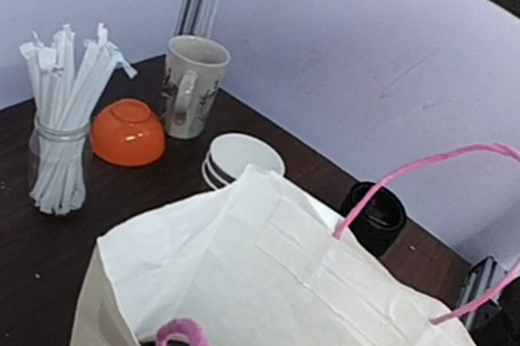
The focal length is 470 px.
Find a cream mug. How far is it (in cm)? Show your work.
Location: (195, 59)
Edges: (181, 139), (202, 38)
Apparent size = √((202 − 181)² + (139 − 38)²) = 103 px
Real size ≈ 15.9 cm
Distance from the camera = focal length × real size / apparent size = 470 × 15.9 / 103 = 72.6 cm
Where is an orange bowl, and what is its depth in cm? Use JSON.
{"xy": [128, 138], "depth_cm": 62.9}
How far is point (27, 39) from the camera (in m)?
0.638
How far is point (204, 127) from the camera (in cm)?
75.9
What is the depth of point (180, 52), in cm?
66.5
